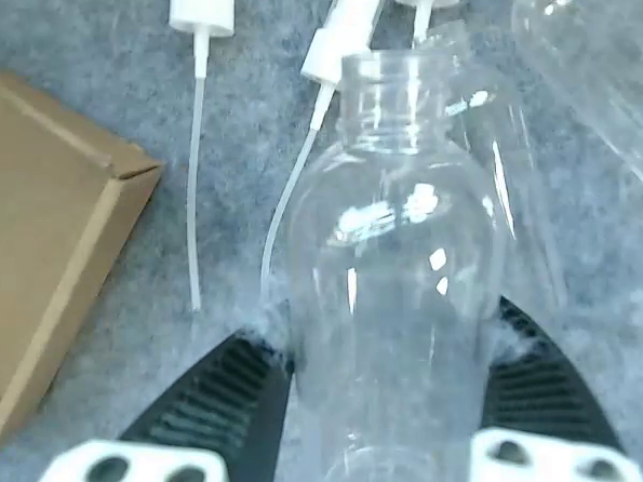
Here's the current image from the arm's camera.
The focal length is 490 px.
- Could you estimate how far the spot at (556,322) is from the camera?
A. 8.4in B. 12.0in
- A. 8.4in
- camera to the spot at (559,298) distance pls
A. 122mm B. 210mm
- B. 210mm
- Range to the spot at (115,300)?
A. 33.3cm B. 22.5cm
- B. 22.5cm
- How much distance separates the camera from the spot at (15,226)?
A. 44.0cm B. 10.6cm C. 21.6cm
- C. 21.6cm
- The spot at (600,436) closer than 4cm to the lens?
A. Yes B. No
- B. No
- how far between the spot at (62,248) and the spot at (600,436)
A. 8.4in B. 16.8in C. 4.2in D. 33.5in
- A. 8.4in
